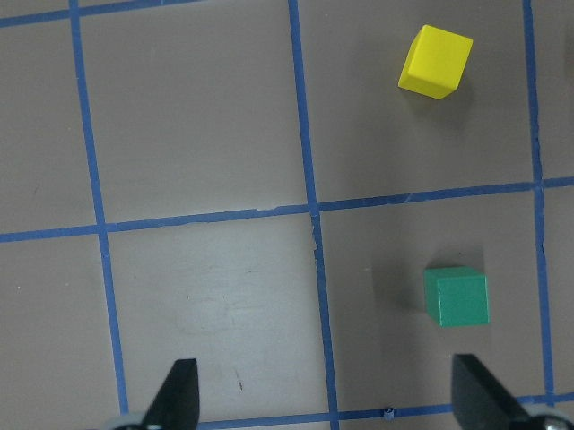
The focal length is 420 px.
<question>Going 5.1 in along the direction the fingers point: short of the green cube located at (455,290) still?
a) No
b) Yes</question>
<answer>b)</answer>
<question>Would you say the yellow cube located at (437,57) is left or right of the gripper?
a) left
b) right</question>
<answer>b)</answer>
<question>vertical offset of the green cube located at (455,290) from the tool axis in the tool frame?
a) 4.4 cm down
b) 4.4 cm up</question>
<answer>a)</answer>
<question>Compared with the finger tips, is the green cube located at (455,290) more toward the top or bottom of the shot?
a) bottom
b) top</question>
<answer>b)</answer>
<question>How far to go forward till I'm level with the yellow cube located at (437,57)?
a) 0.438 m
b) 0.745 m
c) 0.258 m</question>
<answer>c)</answer>
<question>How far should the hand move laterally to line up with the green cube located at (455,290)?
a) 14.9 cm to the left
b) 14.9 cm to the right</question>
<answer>b)</answer>
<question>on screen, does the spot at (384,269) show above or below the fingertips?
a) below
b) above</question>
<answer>b)</answer>
